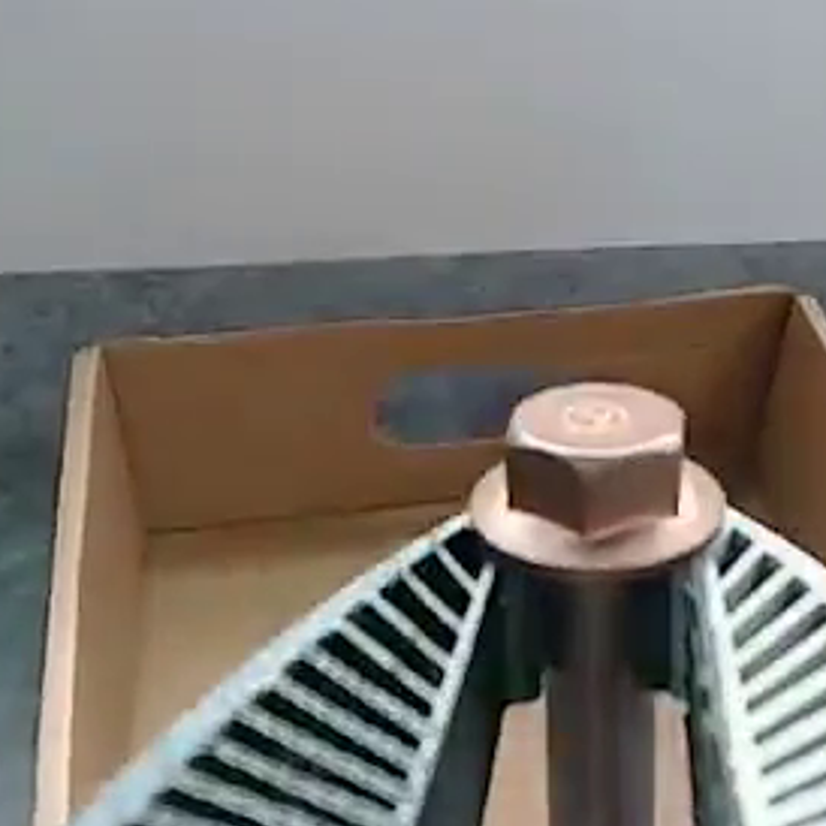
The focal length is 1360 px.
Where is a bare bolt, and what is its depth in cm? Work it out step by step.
Position in the image: (592, 459)
Endpoints: (504, 461), (682, 461)
Size in pixels = 682 - 504 = 178 px
Physical size ≈ 1.5 cm
Distance from the camera = focal length * physical size / size in pixels = 1360 * 1.5 / 178 = 11.5 cm
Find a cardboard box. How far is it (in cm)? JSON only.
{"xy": [239, 480], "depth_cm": 34.2}
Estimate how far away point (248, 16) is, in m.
0.399
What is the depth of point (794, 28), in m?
0.454
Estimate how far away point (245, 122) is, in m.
0.423
